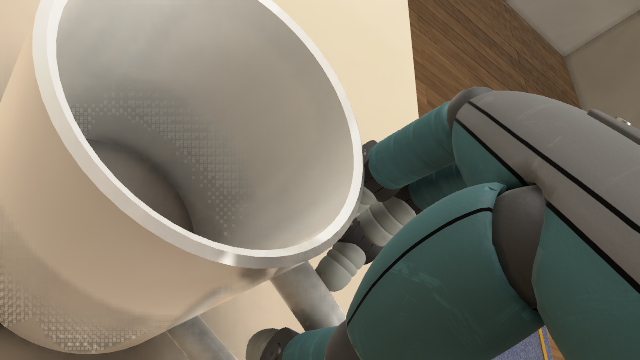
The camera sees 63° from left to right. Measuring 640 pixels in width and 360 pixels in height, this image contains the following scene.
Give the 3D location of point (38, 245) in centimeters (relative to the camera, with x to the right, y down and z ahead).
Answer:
(-6.2, 1.4, 11.3)

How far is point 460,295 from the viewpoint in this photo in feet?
0.250

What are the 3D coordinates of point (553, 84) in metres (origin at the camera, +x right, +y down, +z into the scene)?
(1.770, -0.724, 3.922)

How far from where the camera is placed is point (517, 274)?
0.074 meters

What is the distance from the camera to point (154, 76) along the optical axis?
17.0cm

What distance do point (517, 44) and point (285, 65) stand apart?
401.2cm

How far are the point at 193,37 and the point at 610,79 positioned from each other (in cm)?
457.1

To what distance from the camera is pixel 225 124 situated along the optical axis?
0.181 meters

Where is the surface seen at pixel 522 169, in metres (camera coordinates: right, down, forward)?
(0.032, -0.002, 0.082)

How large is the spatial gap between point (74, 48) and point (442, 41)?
2938mm

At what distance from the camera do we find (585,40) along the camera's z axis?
170.98 inches

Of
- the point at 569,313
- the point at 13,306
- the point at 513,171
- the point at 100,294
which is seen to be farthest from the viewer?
the point at 13,306

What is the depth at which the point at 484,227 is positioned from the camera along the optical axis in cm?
7.6

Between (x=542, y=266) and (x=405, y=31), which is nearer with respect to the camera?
(x=542, y=266)

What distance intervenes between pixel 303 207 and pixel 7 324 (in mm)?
92

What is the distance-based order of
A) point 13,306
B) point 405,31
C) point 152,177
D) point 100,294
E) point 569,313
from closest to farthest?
1. point 569,313
2. point 100,294
3. point 13,306
4. point 152,177
5. point 405,31

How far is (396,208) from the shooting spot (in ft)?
0.524

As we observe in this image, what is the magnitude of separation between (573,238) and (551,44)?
4.877 meters

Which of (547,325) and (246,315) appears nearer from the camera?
(547,325)

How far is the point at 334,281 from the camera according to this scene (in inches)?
6.41

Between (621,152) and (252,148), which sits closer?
(621,152)

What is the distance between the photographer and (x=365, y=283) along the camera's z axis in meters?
0.091

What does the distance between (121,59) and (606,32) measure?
4.886 m
